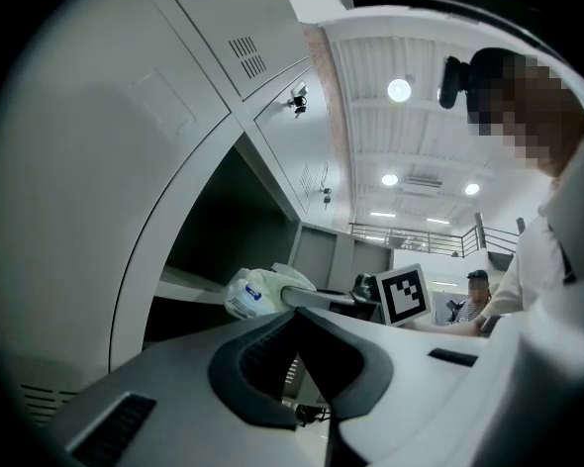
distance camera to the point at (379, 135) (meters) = 3.22
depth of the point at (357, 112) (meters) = 2.86
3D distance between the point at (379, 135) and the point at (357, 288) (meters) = 4.61
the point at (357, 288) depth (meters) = 0.20
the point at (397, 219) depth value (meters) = 5.14
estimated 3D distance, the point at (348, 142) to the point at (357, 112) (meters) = 0.85
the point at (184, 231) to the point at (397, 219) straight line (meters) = 6.53
